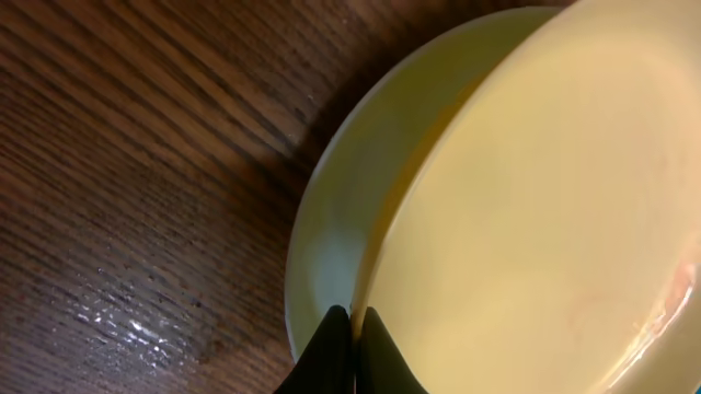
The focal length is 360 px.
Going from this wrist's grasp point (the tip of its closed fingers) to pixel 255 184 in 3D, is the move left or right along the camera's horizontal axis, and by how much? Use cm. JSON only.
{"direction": "left", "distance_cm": 3.2}

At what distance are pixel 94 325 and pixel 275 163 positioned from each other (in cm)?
8.2

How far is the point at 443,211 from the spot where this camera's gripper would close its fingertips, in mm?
46

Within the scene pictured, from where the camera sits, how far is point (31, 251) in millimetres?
110

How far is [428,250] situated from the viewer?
0.377 feet

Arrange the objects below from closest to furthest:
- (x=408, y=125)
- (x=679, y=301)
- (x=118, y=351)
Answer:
(x=408, y=125) → (x=118, y=351) → (x=679, y=301)

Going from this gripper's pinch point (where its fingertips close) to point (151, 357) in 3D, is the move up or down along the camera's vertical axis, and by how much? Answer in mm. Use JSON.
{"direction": "down", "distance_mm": 24}

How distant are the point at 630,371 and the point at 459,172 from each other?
128 millimetres

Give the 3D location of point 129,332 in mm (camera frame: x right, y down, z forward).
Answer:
(-78, 47, 123)

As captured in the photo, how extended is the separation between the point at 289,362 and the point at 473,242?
87mm

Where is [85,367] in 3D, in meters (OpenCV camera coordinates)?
(-0.092, 0.059, 0.122)

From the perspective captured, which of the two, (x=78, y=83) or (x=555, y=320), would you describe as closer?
(x=78, y=83)

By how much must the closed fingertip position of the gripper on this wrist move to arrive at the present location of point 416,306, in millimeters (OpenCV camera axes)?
(22, 2, 20)

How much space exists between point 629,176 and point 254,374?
16.5 cm

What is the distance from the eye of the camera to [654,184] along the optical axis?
138 mm

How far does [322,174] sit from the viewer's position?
113mm

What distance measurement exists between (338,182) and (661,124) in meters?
0.120

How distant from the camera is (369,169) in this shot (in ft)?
0.329

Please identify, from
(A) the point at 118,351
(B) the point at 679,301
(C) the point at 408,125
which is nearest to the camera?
(C) the point at 408,125

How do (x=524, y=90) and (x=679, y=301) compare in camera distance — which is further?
(x=679, y=301)

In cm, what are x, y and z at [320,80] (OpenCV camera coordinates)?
(-1.1, -4.0, 12.1)

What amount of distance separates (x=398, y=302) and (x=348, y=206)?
3.5cm

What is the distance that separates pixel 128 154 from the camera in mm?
111

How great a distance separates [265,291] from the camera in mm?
133

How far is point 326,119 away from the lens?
0.409 feet

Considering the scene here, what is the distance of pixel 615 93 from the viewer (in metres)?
0.118
